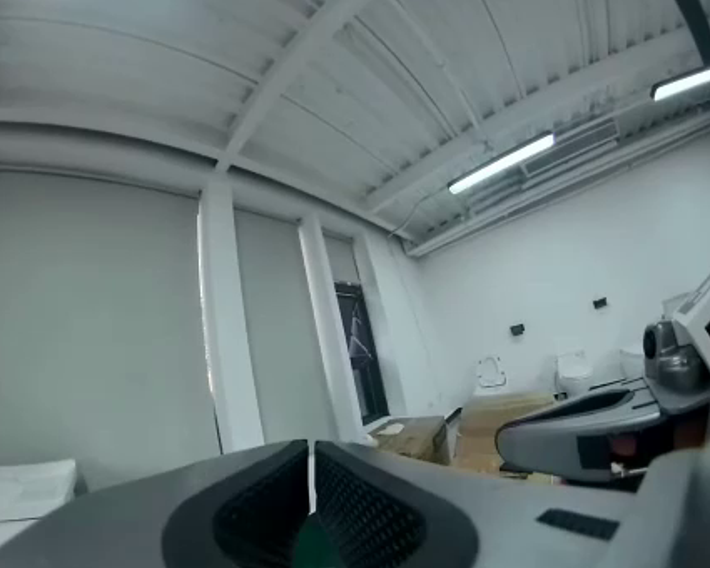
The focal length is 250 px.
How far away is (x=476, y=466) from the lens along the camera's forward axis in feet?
3.495

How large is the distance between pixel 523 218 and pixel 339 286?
2739mm

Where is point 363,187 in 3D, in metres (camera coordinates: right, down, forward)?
(0.111, -1.096, 2.866)

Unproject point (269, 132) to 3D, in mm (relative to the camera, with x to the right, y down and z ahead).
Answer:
(-643, -1247, 1855)

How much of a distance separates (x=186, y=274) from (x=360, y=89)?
1.858 m

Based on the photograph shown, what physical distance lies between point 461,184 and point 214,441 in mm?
3159

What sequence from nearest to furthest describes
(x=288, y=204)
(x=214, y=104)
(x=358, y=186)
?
(x=214, y=104)
(x=288, y=204)
(x=358, y=186)

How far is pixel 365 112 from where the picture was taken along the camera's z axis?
1.949 meters

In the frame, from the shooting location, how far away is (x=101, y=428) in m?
0.741

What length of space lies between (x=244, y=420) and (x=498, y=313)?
3.364 meters

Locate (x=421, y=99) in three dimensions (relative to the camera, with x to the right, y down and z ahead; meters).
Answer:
(0.598, -1.554, 1.944)

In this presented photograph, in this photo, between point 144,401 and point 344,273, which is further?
point 344,273

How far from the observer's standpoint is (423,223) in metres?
3.855

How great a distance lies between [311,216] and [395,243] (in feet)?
5.257

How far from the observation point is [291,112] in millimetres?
1753

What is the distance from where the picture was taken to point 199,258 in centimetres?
158.4

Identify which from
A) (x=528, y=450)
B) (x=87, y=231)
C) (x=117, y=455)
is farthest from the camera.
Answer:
(x=87, y=231)

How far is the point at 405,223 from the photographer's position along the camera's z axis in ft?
11.868

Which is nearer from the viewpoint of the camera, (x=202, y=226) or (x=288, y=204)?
(x=202, y=226)

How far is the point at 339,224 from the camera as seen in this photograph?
287.8 centimetres

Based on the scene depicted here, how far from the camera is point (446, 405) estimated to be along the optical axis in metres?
3.258

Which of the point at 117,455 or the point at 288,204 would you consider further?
the point at 288,204

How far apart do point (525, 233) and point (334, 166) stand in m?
2.680
